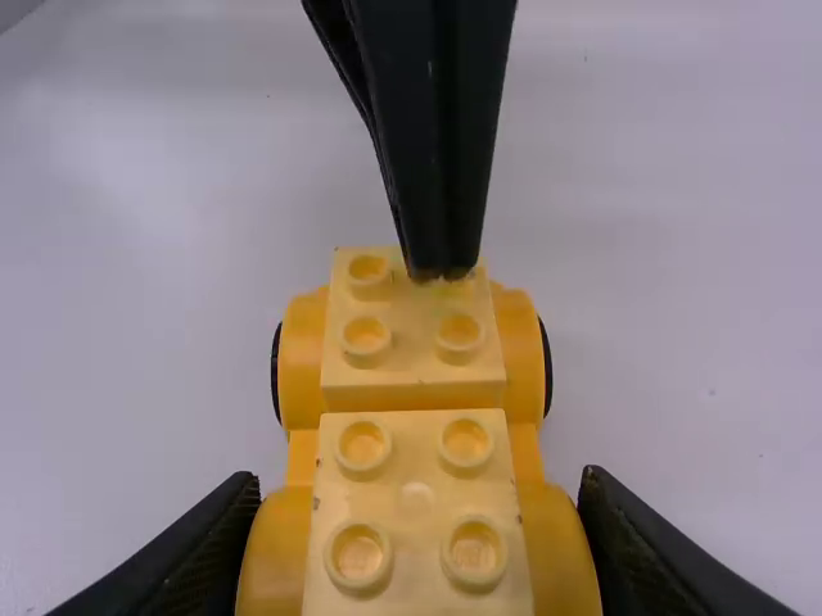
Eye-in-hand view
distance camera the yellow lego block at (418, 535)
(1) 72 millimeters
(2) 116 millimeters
1
